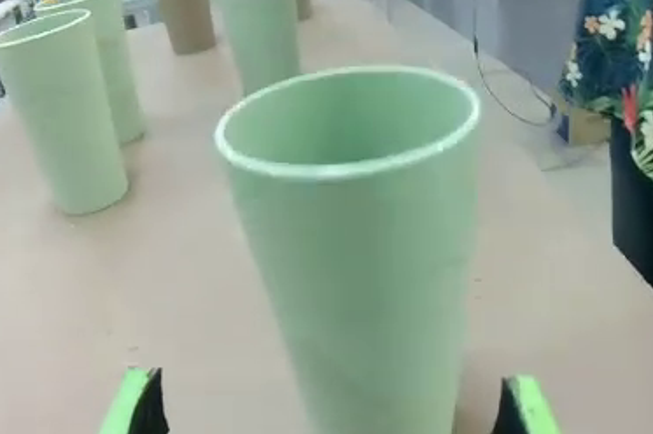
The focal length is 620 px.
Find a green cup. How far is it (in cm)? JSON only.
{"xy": [317, 216], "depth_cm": 18.0}
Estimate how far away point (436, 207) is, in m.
0.184
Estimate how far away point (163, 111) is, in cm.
71.5
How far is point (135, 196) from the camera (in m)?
0.535
